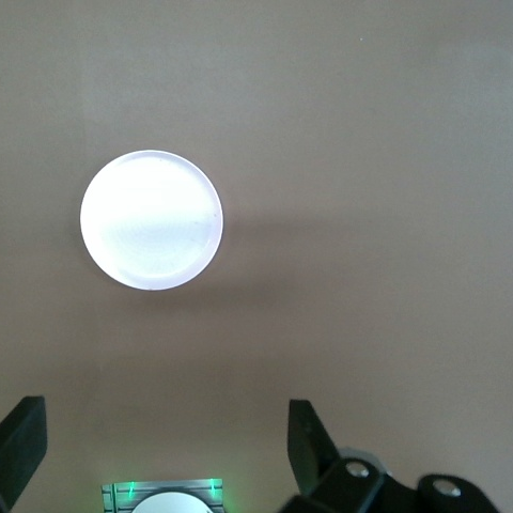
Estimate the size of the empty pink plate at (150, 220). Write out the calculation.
Real size ≈ 18.6 cm
Edge pixels: (80, 220), (222, 220)
Size in the image = 222 − 80 = 142 px
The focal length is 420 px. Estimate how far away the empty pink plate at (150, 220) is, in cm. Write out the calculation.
Depth = focal length × real size / size in the image = 420 × 18.6 / 142 = 55.0 cm
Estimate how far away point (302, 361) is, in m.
0.620
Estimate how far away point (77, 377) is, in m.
0.616
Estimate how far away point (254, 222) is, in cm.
56.3
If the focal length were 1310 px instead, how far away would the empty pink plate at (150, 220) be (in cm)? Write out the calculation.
Depth = focal length × real size / size in the image = 1310 × 18.6 / 142 = 171.6 cm
